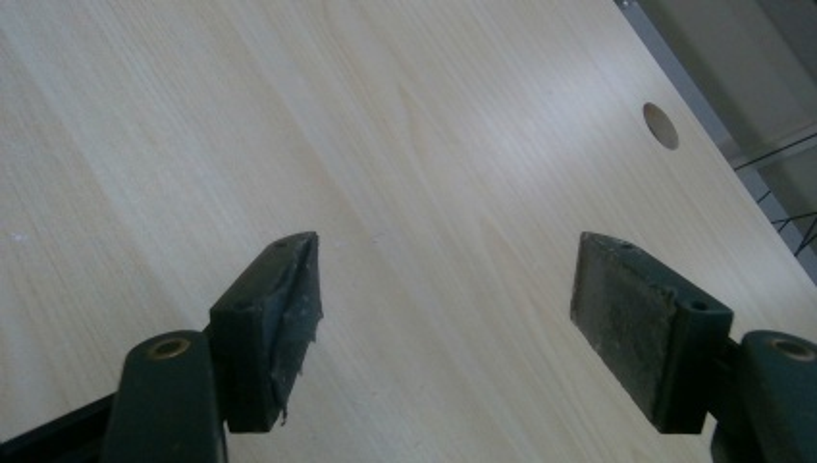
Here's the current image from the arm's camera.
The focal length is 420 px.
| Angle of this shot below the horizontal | 54 degrees |
